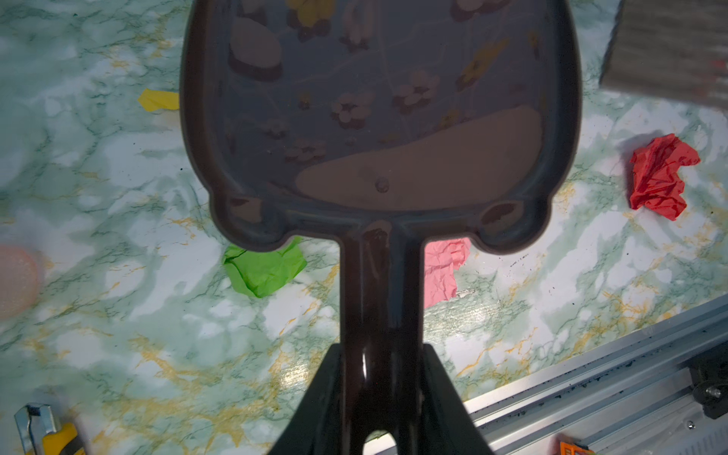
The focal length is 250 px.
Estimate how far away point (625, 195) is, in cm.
33.4
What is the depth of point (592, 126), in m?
0.331
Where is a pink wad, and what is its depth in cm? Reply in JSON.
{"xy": [446, 253], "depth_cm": 26.1}
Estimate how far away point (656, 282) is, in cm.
33.5
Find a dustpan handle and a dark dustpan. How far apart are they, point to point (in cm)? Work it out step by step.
Dustpan handle: at (380, 254), depth ≈ 8.7 cm
Dark dustpan: at (380, 125), depth ≈ 10.6 cm
Gap in the image plane ≈ 4.7 cm
Depth gap = 10.6 - 8.7 = 1.9 cm
Total distance = √(gap in the image plane² + depth gap²) = √(4.7² + 1.9²) = 5.1 cm
